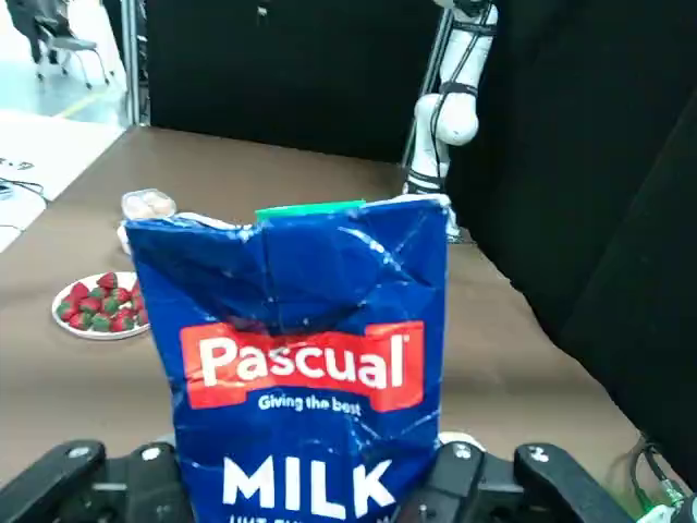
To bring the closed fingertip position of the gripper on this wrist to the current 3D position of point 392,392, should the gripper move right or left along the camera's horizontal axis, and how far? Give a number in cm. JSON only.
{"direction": "right", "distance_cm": 1.7}

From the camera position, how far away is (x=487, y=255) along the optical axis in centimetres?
129.0

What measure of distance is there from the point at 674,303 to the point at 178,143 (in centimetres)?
158.2

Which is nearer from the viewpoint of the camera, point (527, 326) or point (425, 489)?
point (425, 489)

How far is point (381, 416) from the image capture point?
0.287 feet

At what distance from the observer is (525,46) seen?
118.9 centimetres

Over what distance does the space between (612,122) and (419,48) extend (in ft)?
3.21

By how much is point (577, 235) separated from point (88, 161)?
54.51 inches

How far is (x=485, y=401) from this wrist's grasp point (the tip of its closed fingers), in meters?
0.67

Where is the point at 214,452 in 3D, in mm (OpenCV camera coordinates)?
(-29, 39, 89)

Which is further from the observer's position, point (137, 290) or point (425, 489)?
point (137, 290)

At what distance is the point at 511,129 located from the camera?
1.22 m

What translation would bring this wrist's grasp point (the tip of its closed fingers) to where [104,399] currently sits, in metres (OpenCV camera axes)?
(-0.344, 0.138, 0.443)

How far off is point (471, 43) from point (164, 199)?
2.857 feet

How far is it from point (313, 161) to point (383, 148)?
347 millimetres

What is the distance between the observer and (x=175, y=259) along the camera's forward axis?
83mm

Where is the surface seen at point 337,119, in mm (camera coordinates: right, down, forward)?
(-56, -621, 1768)

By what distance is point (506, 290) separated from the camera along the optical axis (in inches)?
44.06

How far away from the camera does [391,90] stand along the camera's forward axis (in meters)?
1.73

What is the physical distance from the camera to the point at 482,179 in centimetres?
133.3

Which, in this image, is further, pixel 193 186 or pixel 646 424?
pixel 193 186

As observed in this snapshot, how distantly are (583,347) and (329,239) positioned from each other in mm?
1012

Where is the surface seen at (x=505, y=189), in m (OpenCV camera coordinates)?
(0.454, -0.229, 1.231)

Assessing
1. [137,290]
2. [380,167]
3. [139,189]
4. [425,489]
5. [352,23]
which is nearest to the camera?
[425,489]

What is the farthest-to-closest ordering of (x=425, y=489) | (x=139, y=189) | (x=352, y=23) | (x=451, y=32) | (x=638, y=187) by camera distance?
(x=352, y=23) > (x=139, y=189) > (x=451, y=32) > (x=638, y=187) > (x=425, y=489)

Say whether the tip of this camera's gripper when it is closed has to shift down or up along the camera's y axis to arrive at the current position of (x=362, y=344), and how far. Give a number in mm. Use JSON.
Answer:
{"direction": "up", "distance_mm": 35}

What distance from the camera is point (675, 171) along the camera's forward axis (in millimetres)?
771
